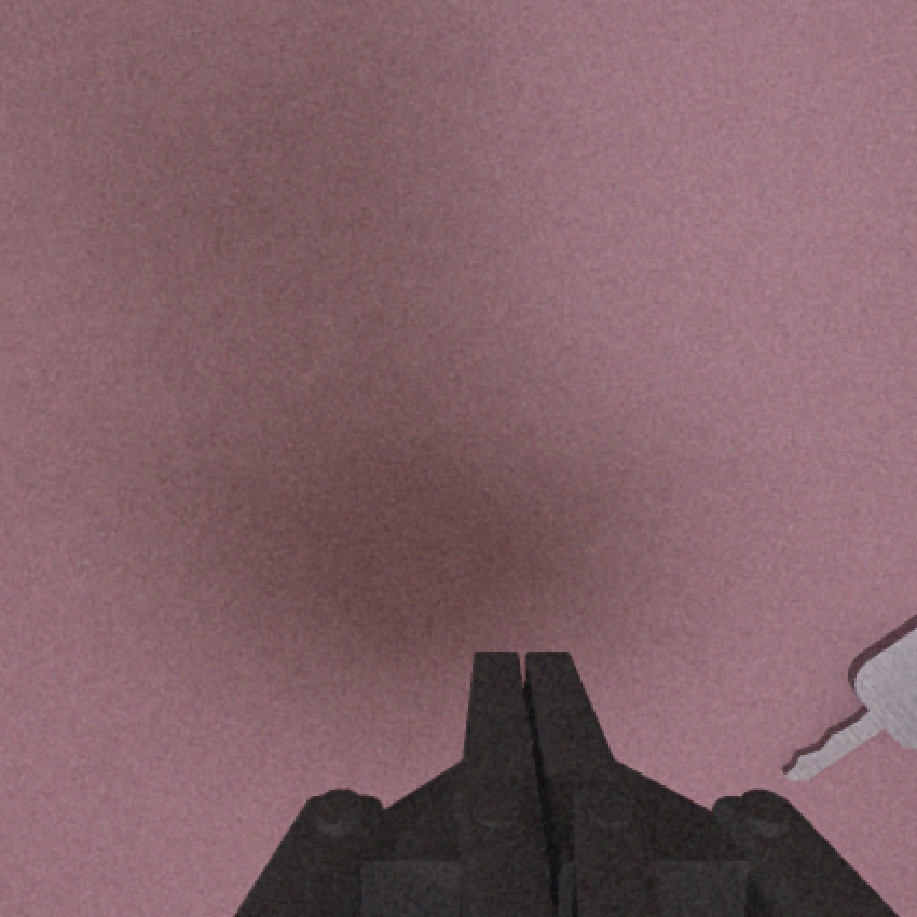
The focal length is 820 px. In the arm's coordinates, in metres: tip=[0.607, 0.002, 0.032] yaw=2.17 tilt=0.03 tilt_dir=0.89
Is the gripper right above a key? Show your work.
Key: pixel (911, 689)
Going straight down, the gripper lands at: (494, 530)
Offset right in the picture ≈ 0.089 m
Offset up in the picture ≈ -0.036 m
Picture right, in the arm's axes = (cos(yaw), sin(yaw)) = (cos(2.17), sin(2.17)) = (-0.564, 0.826)
Picture up, in the arm's axes = (-sin(yaw), cos(yaw)) = (-0.826, -0.564)
Move = offset right × picture right + offset up × picture up = 0.089 × (-0.564, 0.826) + (-0.036) × (-0.826, -0.564) = (-0.020, 0.094) m
New position = tip + move = (0.607, 0.002) + (-0.020, 0.094) = (0.587, 0.096) m
Distance to move = √((-0.020)² + 0.094²) = 0.096 m
Lined up (within 0.02 m)? 0.096 ≥ 0.02, so no
